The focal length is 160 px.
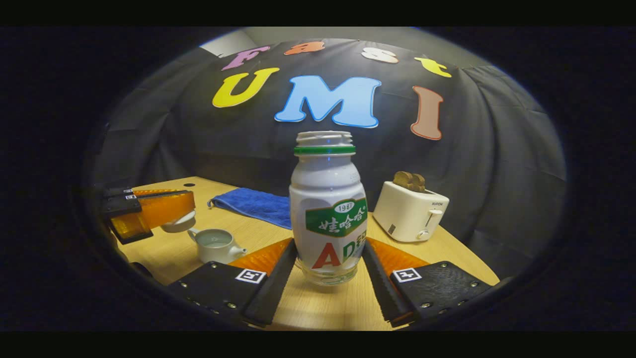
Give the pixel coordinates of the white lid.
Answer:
(179, 223)

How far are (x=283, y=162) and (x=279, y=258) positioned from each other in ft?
1.72

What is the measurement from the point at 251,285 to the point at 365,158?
1.744ft

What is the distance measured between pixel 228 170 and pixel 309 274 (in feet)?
2.23

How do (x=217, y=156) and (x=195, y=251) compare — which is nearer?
(x=195, y=251)

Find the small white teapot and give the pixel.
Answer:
(215, 244)

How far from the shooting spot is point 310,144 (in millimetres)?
95

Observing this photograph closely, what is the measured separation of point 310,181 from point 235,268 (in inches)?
2.97

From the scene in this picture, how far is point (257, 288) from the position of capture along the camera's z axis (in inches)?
2.54

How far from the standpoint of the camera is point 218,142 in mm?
619

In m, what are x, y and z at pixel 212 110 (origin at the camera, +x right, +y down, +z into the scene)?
(-0.473, -0.443, 0.554)

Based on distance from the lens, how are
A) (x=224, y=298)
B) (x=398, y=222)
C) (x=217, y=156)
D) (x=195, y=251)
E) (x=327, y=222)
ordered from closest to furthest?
1. (x=224, y=298)
2. (x=327, y=222)
3. (x=195, y=251)
4. (x=398, y=222)
5. (x=217, y=156)

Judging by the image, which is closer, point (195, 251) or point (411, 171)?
point (195, 251)

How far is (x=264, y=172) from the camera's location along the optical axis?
2.036 feet

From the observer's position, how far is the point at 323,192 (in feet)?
0.32

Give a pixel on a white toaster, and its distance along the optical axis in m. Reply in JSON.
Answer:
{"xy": [410, 211], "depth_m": 0.307}

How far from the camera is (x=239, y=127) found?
1.902ft

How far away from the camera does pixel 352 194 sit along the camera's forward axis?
0.324 ft

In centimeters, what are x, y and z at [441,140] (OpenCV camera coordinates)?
(46.0, -22.0, 42.8)

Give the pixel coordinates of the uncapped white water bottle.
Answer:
(328,208)

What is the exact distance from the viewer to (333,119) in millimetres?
499
